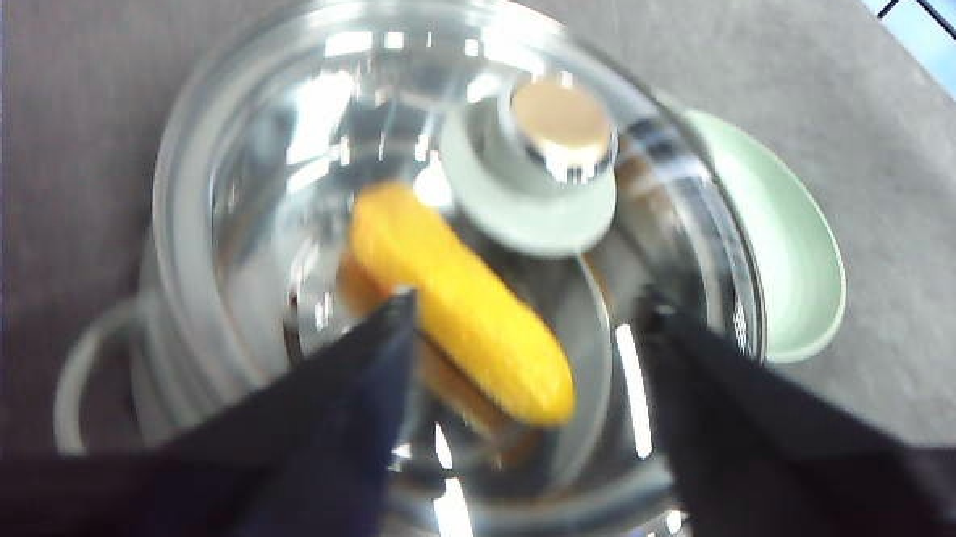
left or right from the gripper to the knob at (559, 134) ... Right.
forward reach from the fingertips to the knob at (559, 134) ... 119 mm.
